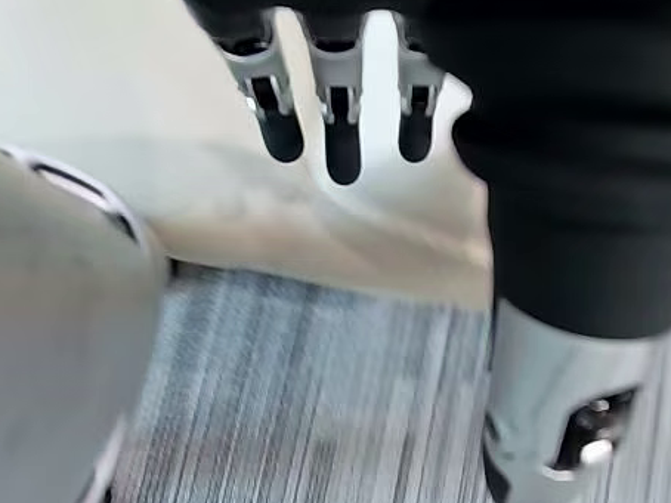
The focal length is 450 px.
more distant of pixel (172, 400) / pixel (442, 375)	Pixel (442, 375)
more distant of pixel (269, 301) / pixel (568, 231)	Pixel (269, 301)
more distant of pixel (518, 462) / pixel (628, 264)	Pixel (518, 462)
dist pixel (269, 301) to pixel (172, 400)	14.1 cm
